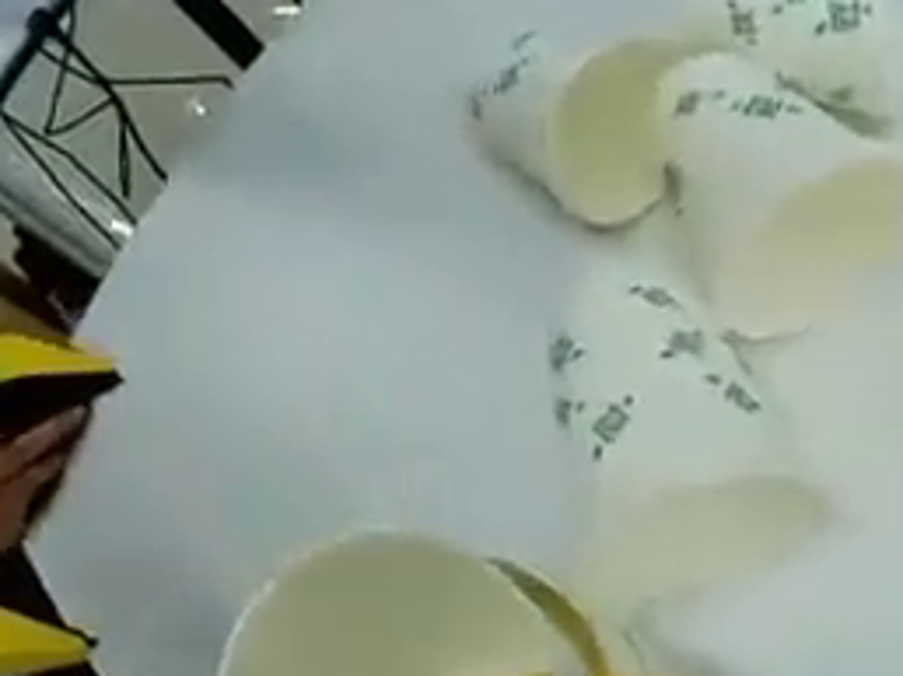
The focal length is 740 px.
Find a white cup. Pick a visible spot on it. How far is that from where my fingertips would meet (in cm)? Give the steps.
Where the fingertips would meet: at (625, 625), depth ≈ 12.8 cm
White cup: at (796, 204), depth ≈ 20.6 cm
Ahead = object depth − fingertip depth = 20.6 − 12.8 = 7.8 cm
Right of the fingertips ≈ 5.7 cm
Down from the fingertips ≈ -9.1 cm
Distance = √(ahead² + right² + down²) = √(7.8² + 5.7² + (-9.1)²) = 13.3 cm
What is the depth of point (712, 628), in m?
0.211
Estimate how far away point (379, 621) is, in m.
0.140
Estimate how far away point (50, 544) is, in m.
0.351
